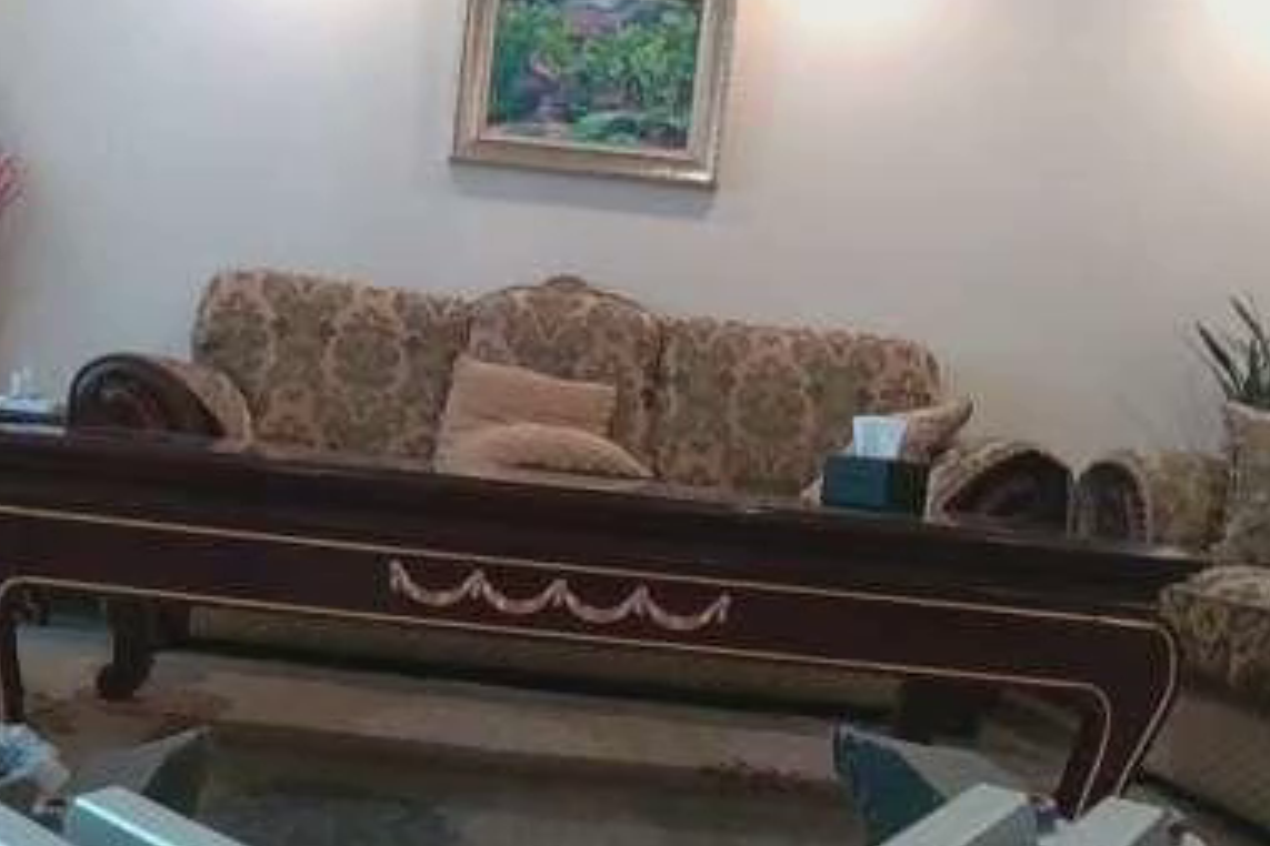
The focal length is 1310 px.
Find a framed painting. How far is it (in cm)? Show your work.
Position in the image: (595, 54)
Endpoints: (463, 50), (728, 78)
Apparent size = √((728 − 463)² + (78 − 50)²) = 266 px
Physical size ≈ 78.7 cm
Depth = focal length × physical size / apparent size = 1310 × 78.7 / 266 = 387.6 cm
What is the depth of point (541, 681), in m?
2.966
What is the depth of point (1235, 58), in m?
3.813
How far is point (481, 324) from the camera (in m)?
3.625
